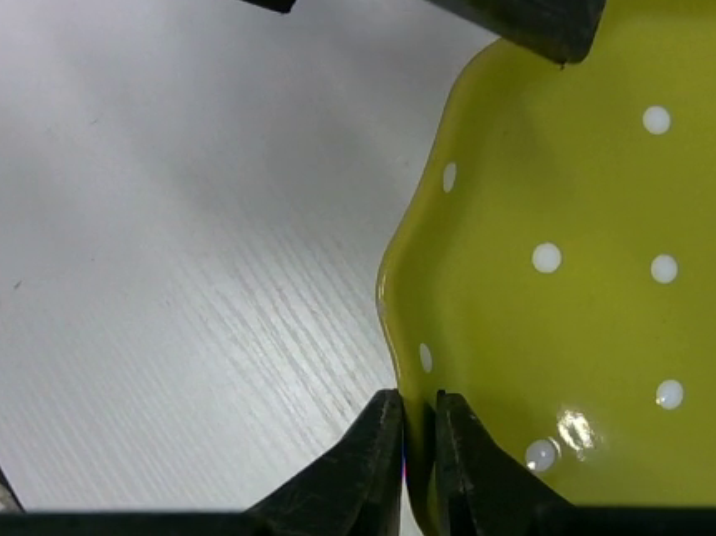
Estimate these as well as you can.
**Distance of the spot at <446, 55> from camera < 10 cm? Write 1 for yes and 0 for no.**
0

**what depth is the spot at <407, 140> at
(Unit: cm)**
Around 22.0 cm

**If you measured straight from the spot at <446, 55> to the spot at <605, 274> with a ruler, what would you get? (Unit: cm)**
Around 10.4 cm

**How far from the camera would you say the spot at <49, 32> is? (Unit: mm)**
Around 258 mm

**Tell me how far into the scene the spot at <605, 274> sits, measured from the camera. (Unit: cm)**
Around 15.2 cm

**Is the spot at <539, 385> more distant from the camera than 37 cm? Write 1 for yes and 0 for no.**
0

